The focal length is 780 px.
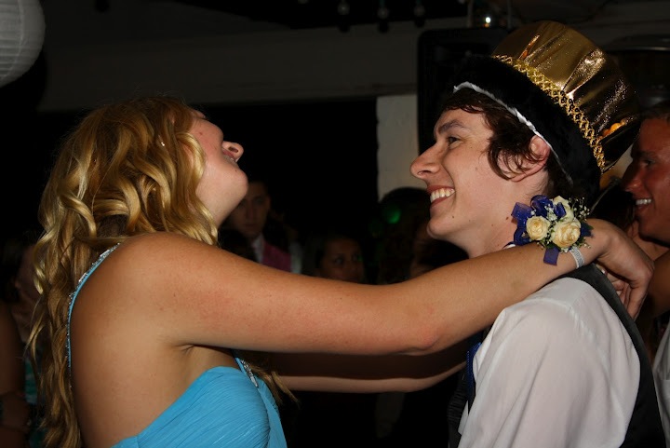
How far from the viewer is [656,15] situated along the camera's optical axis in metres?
5.59

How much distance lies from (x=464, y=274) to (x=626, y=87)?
643mm

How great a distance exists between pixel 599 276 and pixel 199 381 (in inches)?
37.4

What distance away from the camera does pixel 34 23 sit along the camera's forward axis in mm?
3461

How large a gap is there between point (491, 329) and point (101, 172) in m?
0.95

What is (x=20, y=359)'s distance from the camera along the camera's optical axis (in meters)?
3.23

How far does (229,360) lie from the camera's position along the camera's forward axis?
1.92 meters

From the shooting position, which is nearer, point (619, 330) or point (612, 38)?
point (619, 330)

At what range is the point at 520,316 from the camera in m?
1.63

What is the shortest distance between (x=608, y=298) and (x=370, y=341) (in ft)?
1.89

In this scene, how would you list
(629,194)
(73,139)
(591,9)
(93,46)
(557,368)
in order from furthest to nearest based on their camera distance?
(93,46), (591,9), (629,194), (73,139), (557,368)

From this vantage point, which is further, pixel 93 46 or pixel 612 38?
pixel 93 46

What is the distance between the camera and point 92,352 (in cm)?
163

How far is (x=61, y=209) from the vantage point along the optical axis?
6.09 feet

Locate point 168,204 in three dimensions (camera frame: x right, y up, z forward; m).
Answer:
(-0.38, 0.04, 1.79)

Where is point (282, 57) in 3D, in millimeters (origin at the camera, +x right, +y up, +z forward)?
(-446, 1414, 6664)

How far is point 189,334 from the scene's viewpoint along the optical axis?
1.62m

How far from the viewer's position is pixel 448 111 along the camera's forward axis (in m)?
2.05

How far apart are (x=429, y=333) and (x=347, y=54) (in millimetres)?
5116

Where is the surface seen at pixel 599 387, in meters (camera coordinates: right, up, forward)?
(0.55, -0.34, 1.62)

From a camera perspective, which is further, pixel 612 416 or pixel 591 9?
pixel 591 9

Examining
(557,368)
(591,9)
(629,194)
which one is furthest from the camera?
(591,9)

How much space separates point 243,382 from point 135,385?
0.93 ft
